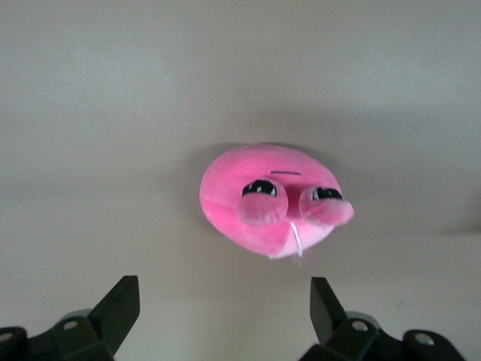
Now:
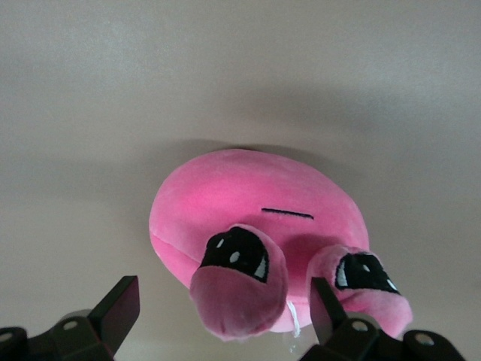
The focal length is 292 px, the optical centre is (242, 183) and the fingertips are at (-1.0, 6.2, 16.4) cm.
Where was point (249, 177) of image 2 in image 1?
[262, 156]
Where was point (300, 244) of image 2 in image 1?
[294, 188]
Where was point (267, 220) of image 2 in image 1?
[274, 177]
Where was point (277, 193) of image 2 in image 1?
[279, 163]
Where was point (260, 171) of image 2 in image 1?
[268, 152]
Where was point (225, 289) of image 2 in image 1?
[256, 202]
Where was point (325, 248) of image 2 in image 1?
[308, 189]
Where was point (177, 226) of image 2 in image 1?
[221, 189]
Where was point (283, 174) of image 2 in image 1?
[281, 153]
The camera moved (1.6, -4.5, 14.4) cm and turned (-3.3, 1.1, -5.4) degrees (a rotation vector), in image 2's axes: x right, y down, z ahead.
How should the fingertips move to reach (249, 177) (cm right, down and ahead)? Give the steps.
In image 1: (262, 156)
Lens distortion: small
Corrected for the turn = (262, 156) rotated by (3.3, -1.1, 5.4) degrees = (260, 141)
Disparity in y = 141 − 177 = -36 px
Pixels from centre = 141 − 183 = -42 px
Depth = (focal length × move down − pixels from centre × move ahead) ÷ disparity = (292 × (-4.5) − (-42) × 14.4) ÷ (-36) = (-1314 − (-604.8)) ÷ (-36) = -709.2 ÷ (-36) = 19.7 cm
Right of the camera = (x − centre x) × depth ÷ focal length = (249 − 242) × 19.7 ÷ 292 = 0.5 cm
Down from the camera = (y − centre y) × depth ÷ focal length = (177 − 183) × 19.7 ÷ 292 = -0.4 cm
From the fingertips = (right, down, depth) − fingertips = (0.5, -0.4, 19.7) − (-1.0, 6.2, 16.4) = (1.5, -6.6, 3.3) cm
Would the fingertips close on that exact spot? no
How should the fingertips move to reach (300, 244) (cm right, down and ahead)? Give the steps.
In image 1: (294, 188)
Lens distortion: small
Corrected for the turn = (294, 188) rotated by (3.3, -1.1, 5.4) degrees = (288, 176)
Disparity in y = 176 − 244 = -68 px
Pixels from centre = 176 − 183 = -7 px
Depth = (focal length × move down − pixels from centre × move ahead) ÷ disparity = (292 × (-4.5) − (-7) × 14.4) ÷ (-68) = (-1314 − (-100.8)) ÷ (-68) = -1213.2 ÷ (-68) = 17.8 cm
Right of the camera = (x − centre x) × depth ÷ focal length = (300 − 242) × 17.8 ÷ 292 = 3.5 cm
Down from the camera = (y − centre y) × depth ÷ focal length = (244 − 183) × 17.8 ÷ 292 = 3.7 cm
From the fingertips = (right, down, depth) − fingertips = (3.5, 3.7, 17.8) − (-1.0, 6.2, 16.4) = (4.5, -2.5, 1.4) cm
Would the fingertips close on that exact spot? no
